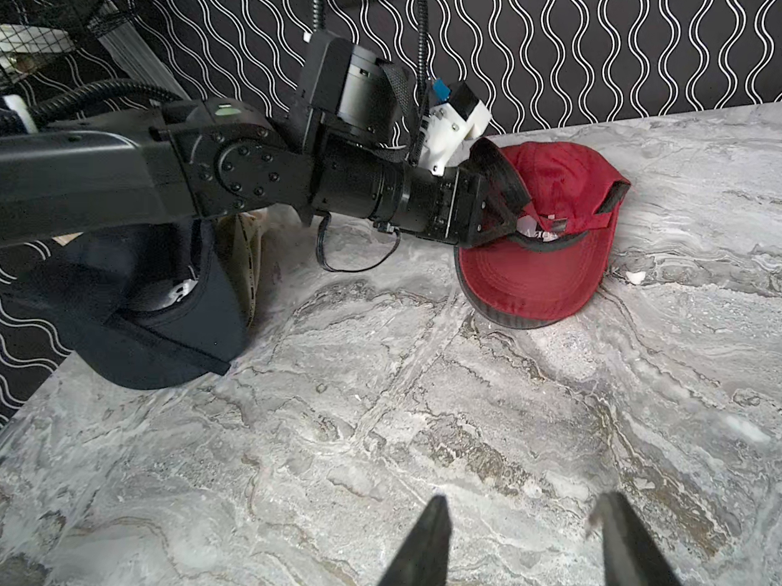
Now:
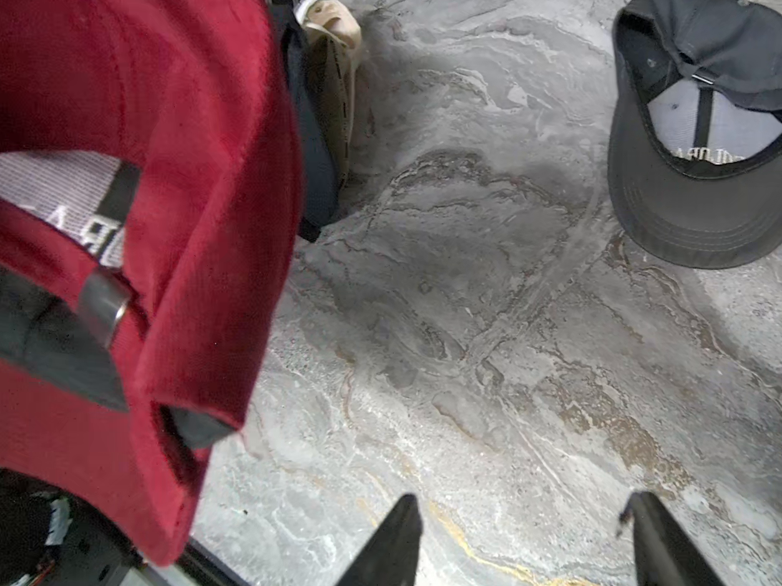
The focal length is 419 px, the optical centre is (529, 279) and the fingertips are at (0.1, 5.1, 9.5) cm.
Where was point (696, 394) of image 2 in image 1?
[529, 412]
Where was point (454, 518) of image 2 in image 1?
[345, 568]
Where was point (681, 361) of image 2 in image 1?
[517, 391]
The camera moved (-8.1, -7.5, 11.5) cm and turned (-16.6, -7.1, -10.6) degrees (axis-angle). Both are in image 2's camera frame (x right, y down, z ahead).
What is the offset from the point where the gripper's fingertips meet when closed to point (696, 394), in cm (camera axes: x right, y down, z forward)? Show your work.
In image 1: (529, 412)
Lens distortion: small
Without the rotation = (529, 412) rotated by (16.6, 7.1, 10.6) degrees = (567, 290)
Disparity in x = 567 − 696 = -129 px
Pixels from centre = 567 − 529 = 38 px
Depth = (focal length × move right − pixels from centre × move ahead) ÷ disparity = (419 × (-8.1) − 38 × 11.5) ÷ (-129) = (-3393.9 − 437) ÷ (-129) = -3830.9 ÷ (-129) = 29.7 cm
Right of the camera ≈ 11.9 cm
Down from the camera ≈ 7.6 cm
Offset = (right, down, depth) − fingertips = (11.9, 7.6, 29.7) − (0.1, 5.1, 9.5) = (11.8, 2.5, 20.2) cm
Between the fingers? no
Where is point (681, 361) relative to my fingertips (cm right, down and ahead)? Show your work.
In image 1: (517, 391)
Lens distortion: small
Without the rotation = (517, 391) rotated by (16.6, 7.1, 10.6) degrees = (560, 268)
Disparity in x = 560 − 681 = -121 px
Pixels from centre = 560 − 529 = 31 px
Depth = (focal length × move right − pixels from centre × move ahead) ÷ disparity = (419 × (-8.1) − 31 × 11.5) ÷ (-121) = (-3393.9 − 356.5) ÷ (-121) = -3750.4 ÷ (-121) = 31.0 cm
Right of the camera ≈ 11.2 cm
Down from the camera ≈ 5.6 cm
Offset = (right, down, depth) − fingertips = (11.2, 5.6, 31.0) − (0.1, 5.1, 9.5) = (11.1, 0.5, 21.5) cm
Between the fingers? no
